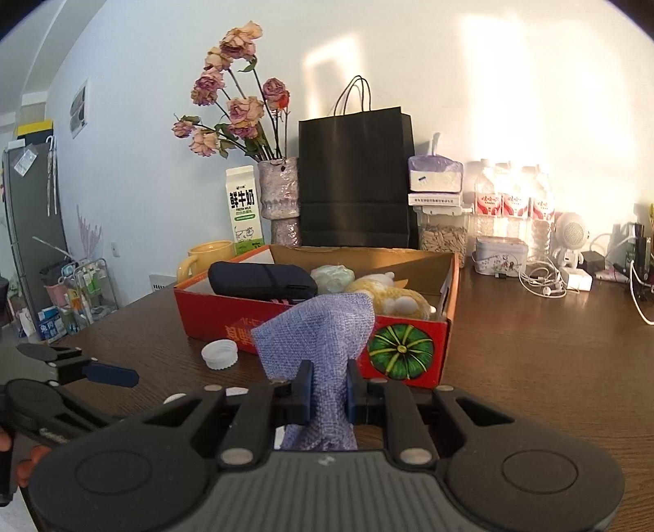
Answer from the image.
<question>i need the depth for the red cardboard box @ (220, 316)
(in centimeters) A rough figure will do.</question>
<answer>33 cm</answer>
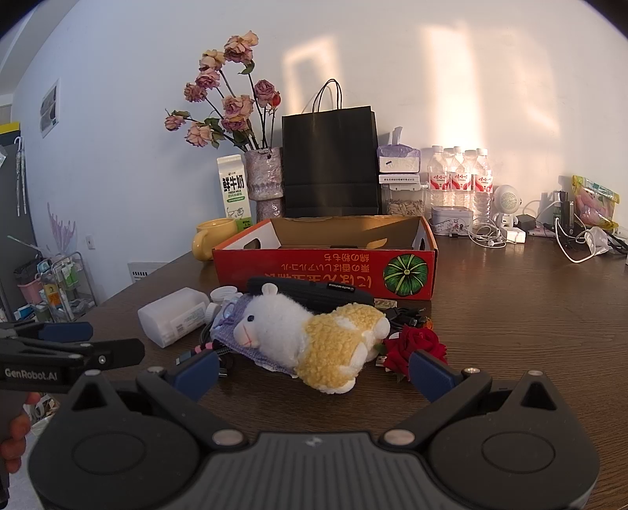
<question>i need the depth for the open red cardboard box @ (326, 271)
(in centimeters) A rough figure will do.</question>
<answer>39 cm</answer>
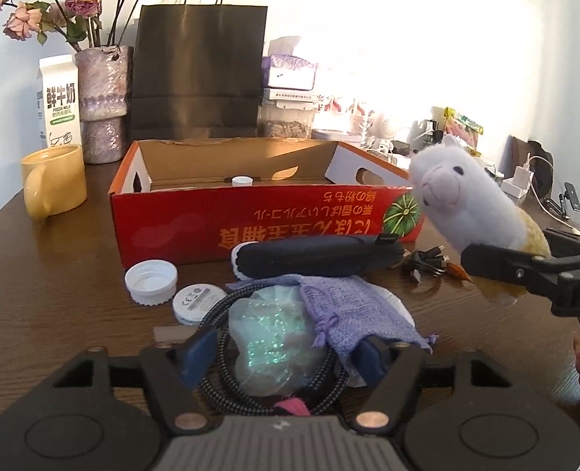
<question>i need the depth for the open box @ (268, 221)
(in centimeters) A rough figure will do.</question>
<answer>27 cm</answer>
